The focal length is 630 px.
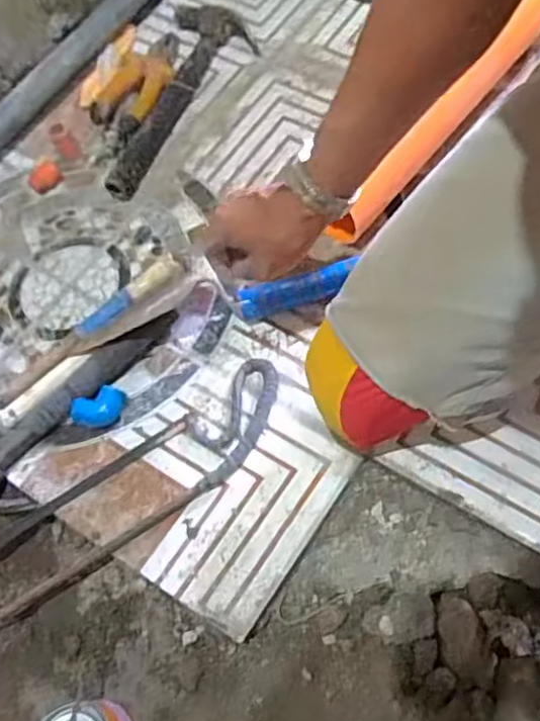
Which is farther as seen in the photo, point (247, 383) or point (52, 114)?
point (52, 114)

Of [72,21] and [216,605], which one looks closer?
[216,605]

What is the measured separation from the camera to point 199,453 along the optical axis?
2.122 ft

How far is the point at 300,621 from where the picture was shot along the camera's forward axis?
570 millimetres

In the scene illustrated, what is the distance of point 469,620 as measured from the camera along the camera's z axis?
0.542 m

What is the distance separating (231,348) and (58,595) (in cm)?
30.3

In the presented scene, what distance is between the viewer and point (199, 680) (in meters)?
0.566

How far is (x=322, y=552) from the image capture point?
59.0 cm

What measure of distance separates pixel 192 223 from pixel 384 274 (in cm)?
35.1

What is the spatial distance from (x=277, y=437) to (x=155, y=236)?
0.302 metres

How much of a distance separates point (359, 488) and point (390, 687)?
18.7cm

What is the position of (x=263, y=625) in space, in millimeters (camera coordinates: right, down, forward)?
(-5, 248, 564)

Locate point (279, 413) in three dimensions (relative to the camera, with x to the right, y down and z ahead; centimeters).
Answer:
(1.3, 5.7, 63.8)

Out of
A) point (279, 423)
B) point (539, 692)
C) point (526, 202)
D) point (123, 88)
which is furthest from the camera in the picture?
point (123, 88)

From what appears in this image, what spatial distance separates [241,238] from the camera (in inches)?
21.76

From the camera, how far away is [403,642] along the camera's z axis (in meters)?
0.546

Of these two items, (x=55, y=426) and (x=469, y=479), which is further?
(x=55, y=426)

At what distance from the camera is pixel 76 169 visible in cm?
85.1

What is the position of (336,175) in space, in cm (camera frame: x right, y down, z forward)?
(5.4, -13.6, 49.4)

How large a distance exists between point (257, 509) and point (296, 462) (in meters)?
0.059

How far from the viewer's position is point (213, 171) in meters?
0.814

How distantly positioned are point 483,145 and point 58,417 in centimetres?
48.5

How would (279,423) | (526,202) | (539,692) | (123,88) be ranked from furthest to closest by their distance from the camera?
(123,88), (279,423), (539,692), (526,202)
